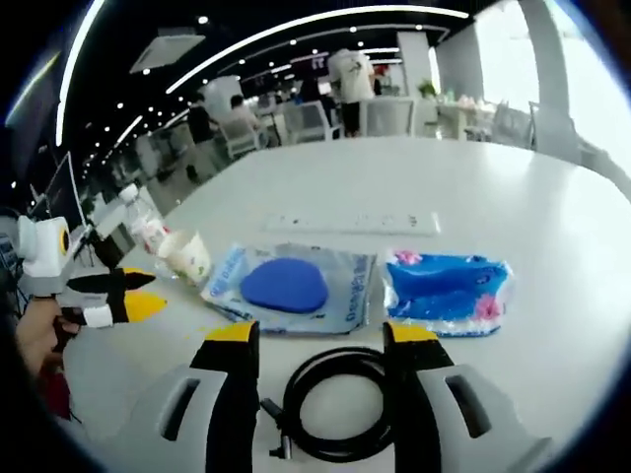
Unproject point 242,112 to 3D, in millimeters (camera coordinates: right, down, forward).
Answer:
(-1033, -1598, 2322)

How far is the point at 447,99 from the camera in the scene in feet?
6.803

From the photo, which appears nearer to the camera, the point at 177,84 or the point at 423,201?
the point at 423,201

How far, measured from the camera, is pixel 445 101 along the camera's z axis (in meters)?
2.085

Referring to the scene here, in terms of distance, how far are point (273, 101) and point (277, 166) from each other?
277.5 cm

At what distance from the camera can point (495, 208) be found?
11.00 inches

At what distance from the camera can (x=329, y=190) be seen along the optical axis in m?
0.430

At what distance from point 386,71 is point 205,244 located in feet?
18.132

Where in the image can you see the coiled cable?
(334, 402)

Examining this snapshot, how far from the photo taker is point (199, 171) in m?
3.911

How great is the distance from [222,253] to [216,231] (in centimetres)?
8.9

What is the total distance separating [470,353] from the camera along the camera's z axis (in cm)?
13.1

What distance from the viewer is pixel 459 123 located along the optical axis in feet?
7.954

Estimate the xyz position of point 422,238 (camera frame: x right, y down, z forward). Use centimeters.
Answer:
(14.3, 0.9, 26.6)

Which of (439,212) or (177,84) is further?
(177,84)

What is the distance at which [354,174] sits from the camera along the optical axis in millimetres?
477

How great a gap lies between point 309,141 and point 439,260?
2.118 m
